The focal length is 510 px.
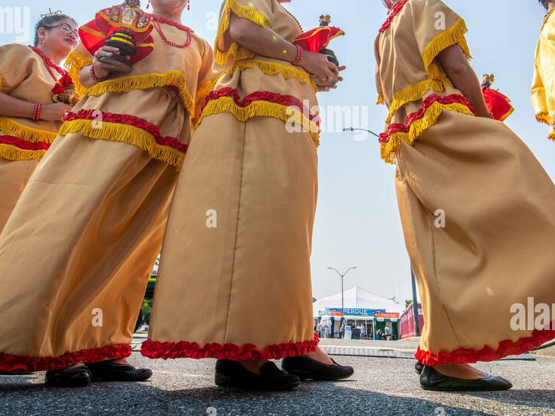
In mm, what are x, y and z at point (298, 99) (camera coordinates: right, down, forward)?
(105, -532, 2428)

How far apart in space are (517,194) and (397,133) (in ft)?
2.35

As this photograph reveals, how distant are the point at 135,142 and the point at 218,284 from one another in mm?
806

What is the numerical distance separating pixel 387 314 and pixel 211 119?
30006mm

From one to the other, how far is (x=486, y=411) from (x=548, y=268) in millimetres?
683

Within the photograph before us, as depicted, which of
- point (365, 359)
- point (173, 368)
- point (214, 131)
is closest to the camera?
point (214, 131)

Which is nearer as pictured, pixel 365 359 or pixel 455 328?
pixel 455 328

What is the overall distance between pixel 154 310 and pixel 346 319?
3162cm

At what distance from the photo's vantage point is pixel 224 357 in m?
1.95

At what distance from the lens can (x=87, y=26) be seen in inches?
107

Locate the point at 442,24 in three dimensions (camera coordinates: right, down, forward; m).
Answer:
(0.83, -0.92, 2.41)

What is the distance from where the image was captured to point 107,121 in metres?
2.44

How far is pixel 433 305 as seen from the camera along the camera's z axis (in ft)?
7.36

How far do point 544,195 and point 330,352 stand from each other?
4.77 meters

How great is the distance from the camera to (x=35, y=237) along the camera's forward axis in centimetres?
217

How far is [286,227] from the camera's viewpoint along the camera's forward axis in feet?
7.12

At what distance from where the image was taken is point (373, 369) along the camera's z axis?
3.82 meters

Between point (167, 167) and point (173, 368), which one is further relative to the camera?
point (173, 368)

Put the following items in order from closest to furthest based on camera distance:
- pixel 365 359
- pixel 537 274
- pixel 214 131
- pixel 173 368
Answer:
pixel 537 274 < pixel 214 131 < pixel 173 368 < pixel 365 359

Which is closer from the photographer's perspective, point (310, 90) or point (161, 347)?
point (161, 347)

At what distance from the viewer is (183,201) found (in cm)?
226

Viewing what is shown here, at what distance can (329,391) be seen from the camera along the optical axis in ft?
6.78

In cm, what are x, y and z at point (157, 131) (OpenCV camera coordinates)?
(-57, -37, 250)
